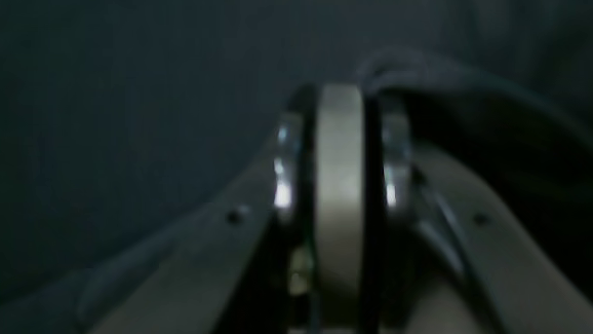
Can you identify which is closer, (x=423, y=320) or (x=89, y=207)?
(x=423, y=320)

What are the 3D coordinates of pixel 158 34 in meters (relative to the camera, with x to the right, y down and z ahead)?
(-0.069, -0.067, 0.298)

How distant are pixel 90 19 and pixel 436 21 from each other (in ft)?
0.68

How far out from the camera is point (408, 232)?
0.290ft

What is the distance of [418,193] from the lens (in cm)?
8.9

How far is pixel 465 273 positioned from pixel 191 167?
22.1 centimetres

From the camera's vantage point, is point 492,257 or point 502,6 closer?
point 492,257

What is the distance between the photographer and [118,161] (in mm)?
311

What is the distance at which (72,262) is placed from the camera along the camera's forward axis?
323 mm

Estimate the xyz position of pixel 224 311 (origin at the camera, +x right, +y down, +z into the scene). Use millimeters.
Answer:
(-8, 17, 69)

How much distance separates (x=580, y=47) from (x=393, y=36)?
0.07 m

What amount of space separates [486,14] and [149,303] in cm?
17.0

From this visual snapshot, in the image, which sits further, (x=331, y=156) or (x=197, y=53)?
(x=197, y=53)

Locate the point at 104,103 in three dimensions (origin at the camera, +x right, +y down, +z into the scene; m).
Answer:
(-0.103, -0.034, 0.319)

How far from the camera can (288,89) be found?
0.816 feet

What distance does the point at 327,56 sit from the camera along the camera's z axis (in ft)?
0.78

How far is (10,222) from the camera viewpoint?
36.6cm

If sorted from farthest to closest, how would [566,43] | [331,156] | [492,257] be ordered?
[566,43] → [331,156] → [492,257]

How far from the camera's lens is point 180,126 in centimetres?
28.7

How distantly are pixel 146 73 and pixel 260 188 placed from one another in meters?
0.23

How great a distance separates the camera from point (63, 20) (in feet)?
1.13

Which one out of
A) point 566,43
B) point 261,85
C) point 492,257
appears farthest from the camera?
point 261,85
